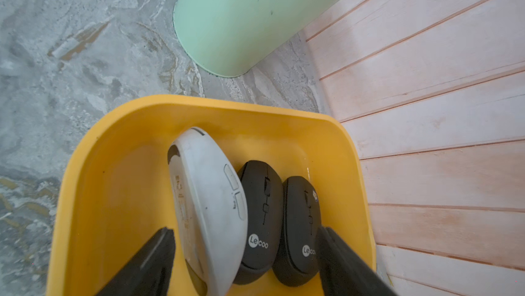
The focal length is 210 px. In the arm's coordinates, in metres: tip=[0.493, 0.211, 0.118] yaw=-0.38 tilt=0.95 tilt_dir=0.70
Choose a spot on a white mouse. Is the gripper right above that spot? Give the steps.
White mouse: at (206, 210)
Going straight down, the gripper lands at: (214, 229)
Offset right in the picture ≈ -0.006 m
Offset up in the picture ≈ 0.009 m
Picture right, in the arm's axes = (cos(yaw), sin(yaw)) = (cos(-0.38), sin(-0.38)) = (0.929, -0.371)
Picture up, in the arm's axes = (-sin(yaw), cos(yaw)) = (0.371, 0.929)
Move = offset right × picture right + offset up × picture up = -0.006 × (0.929, -0.371) + 0.009 × (0.371, 0.929) = (-0.002, 0.011) m
New position = tip + move = (0.493, 0.211) + (-0.002, 0.011) = (0.491, 0.222) m
Length of the move = √((-0.002)² + 0.011²) = 0.011 m
Lined up (within 0.02 m)? 0.011 < 0.02, so yes
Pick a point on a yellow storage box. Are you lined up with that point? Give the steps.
Yellow storage box: at (91, 181)
Going straight down, the gripper lands at: (214, 229)
Offset right in the picture ≈ -0.066 m
Offset up in the picture ≈ 0.023 m
Picture right, in the arm's axes = (cos(yaw), sin(yaw)) = (cos(-0.38), sin(-0.38)) = (0.929, -0.371)
Picture up, in the arm's axes = (-sin(yaw), cos(yaw)) = (0.371, 0.929)
Move = offset right × picture right + offset up × picture up = -0.066 × (0.929, -0.371) + 0.023 × (0.371, 0.929) = (-0.053, 0.046) m
New position = tip + move = (0.493, 0.211) + (-0.053, 0.046) = (0.440, 0.257) m
Length of the move = √((-0.053)² + 0.046²) = 0.070 m
Lined up (within 0.02 m)? 0.070 ≥ 0.02, so no
